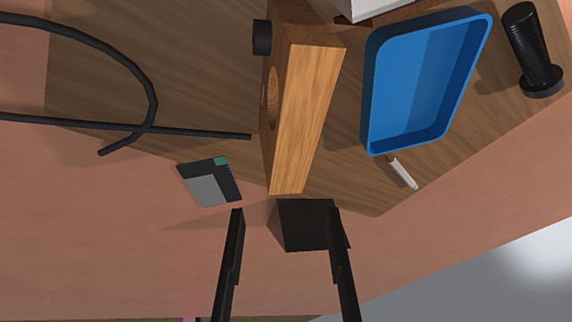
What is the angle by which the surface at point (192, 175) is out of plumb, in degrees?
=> 90°
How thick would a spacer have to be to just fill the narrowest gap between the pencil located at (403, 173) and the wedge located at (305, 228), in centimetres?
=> 9.5 cm
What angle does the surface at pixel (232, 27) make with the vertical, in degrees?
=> 90°
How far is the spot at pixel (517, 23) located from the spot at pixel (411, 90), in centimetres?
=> 8.4 cm
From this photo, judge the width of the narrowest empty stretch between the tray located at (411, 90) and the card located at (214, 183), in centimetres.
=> 15.1 cm
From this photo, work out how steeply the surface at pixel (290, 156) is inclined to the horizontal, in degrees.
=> 0°
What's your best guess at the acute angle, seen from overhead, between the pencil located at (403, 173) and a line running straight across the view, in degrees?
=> 49°
